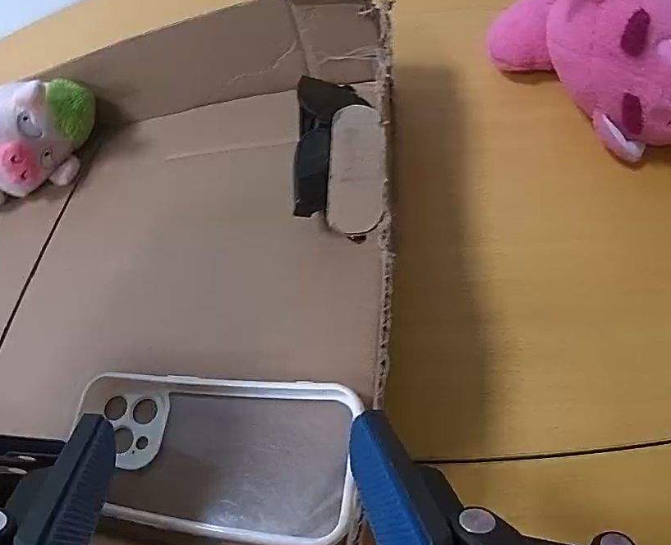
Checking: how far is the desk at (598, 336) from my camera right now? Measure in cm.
22.4
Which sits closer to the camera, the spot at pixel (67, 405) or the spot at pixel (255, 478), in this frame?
spot at pixel (255, 478)
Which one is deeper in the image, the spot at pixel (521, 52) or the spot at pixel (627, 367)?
spot at pixel (521, 52)
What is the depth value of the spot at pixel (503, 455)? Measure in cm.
20.4
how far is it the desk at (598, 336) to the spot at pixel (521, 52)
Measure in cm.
20.8
